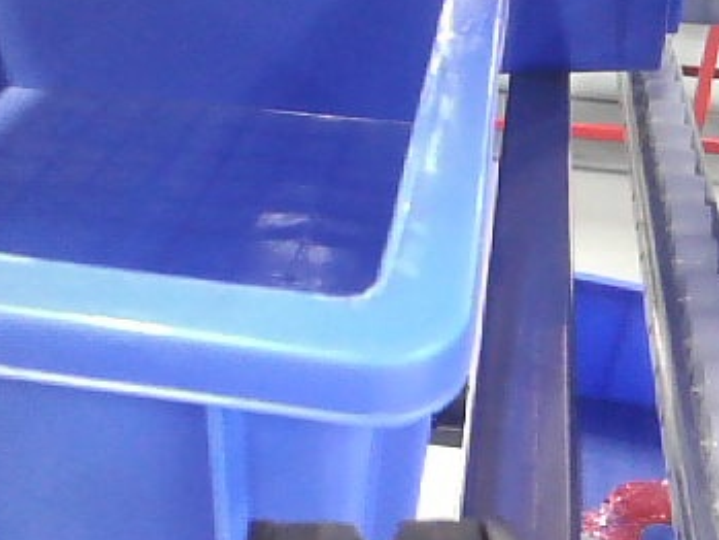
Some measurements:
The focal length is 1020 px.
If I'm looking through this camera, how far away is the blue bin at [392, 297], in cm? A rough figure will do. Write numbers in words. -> Eighteen centimetres
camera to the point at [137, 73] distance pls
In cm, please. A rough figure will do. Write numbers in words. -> Sixty-four centimetres
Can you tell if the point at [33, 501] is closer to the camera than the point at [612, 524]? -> Yes
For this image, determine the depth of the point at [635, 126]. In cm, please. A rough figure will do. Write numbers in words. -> Sixty-seven centimetres
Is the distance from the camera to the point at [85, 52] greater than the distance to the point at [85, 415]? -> Yes
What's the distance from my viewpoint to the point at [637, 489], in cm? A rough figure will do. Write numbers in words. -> One hundred four centimetres
